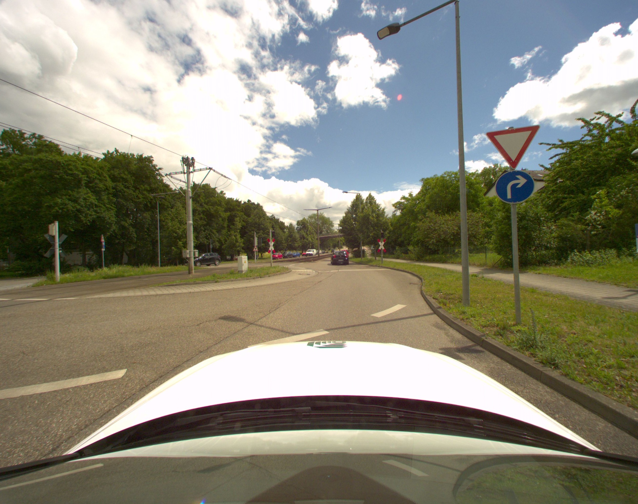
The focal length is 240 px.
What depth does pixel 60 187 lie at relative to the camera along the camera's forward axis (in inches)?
895

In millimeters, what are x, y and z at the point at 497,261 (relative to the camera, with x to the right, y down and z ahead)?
(10240, 667, 14044)

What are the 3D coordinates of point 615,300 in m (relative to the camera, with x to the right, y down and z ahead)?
(6.97, 1.17, 5.69)

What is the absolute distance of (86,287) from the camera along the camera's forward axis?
10.7 m

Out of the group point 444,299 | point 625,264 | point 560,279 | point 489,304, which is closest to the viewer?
point 489,304

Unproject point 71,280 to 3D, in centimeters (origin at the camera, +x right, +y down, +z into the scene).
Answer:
(-1368, 159, 1297)

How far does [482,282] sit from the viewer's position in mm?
8837

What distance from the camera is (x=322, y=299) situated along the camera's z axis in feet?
24.5

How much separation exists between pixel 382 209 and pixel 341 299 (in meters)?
20.4

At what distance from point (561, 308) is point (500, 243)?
10035 mm

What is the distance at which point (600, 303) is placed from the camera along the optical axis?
209 inches

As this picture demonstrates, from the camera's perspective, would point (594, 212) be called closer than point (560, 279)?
No

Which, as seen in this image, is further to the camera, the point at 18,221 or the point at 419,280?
the point at 18,221

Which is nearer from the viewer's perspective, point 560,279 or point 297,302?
point 297,302

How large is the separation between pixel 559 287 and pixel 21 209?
37.0 meters

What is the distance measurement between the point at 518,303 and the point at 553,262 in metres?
9.41

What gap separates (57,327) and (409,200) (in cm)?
3474

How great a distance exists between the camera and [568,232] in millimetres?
12309

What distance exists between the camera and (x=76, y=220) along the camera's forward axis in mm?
23545

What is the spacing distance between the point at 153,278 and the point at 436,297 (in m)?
15.1

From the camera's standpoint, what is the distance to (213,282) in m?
10.8

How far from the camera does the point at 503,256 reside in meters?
13.0

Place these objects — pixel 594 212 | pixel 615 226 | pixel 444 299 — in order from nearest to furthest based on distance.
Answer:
pixel 444 299 < pixel 615 226 < pixel 594 212
